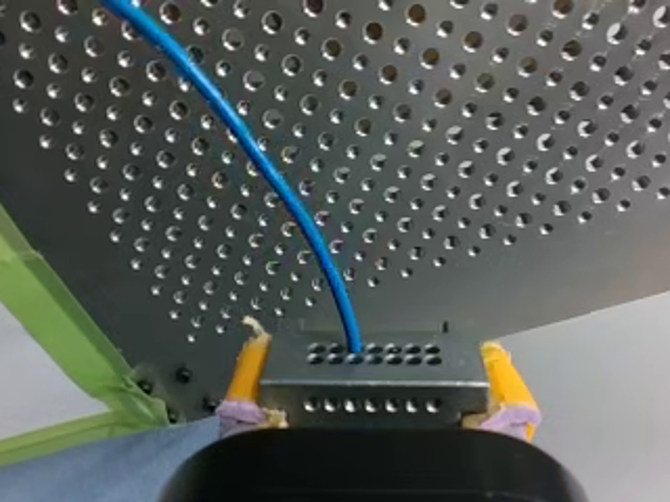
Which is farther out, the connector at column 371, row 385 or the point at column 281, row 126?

point at column 281, row 126

